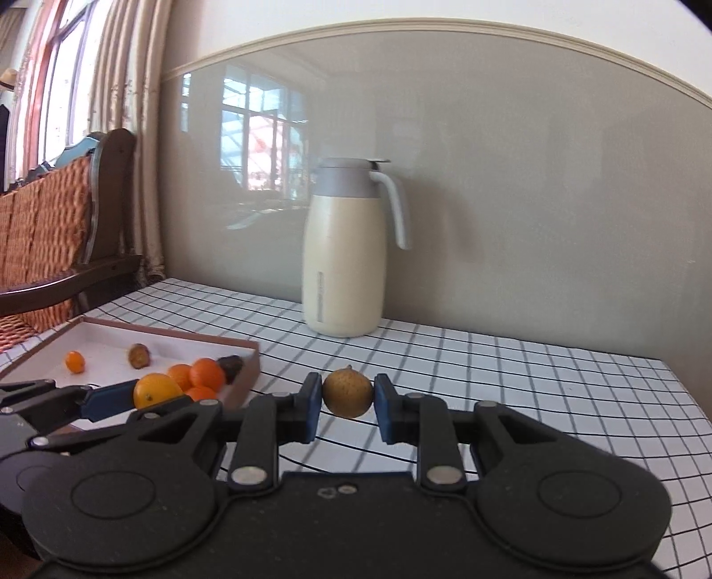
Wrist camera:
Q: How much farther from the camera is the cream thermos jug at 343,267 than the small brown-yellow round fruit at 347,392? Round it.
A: 36 centimeters farther.
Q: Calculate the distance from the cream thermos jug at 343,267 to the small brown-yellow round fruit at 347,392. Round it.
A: Approximately 37 centimeters.
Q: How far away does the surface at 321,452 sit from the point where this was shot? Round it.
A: Estimated at 30 centimeters.
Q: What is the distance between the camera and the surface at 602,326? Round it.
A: 49 centimeters, roughly.
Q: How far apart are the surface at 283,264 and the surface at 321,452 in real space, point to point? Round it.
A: The distance is about 47 centimeters.
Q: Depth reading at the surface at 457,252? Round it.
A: About 56 centimeters from the camera.
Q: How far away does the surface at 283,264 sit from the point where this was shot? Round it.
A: Looks like 69 centimeters.
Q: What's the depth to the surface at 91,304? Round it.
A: Somewhere near 63 centimeters.
